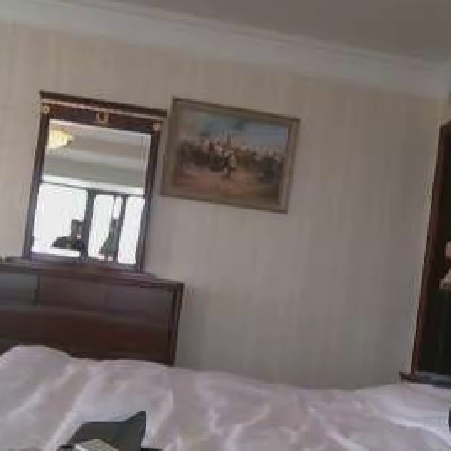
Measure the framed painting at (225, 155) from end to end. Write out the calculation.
Real size ≈ 79.1 cm
Edges: (165, 146), (292, 165)
Size in pixels = √((292 − 165)² + (165 − 146)²) = 128 px
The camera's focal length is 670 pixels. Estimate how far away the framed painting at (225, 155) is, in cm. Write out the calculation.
Depth = focal length × real size ÷ size in pixels = 670 × 79.1 ÷ 128 = 414.0 cm
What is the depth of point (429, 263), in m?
4.250
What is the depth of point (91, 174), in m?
3.922
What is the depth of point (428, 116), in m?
4.360
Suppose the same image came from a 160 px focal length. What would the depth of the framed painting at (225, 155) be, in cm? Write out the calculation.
Depth = focal length × real size ÷ size in pixels = 160 × 79.1 ÷ 128 = 98.9 cm
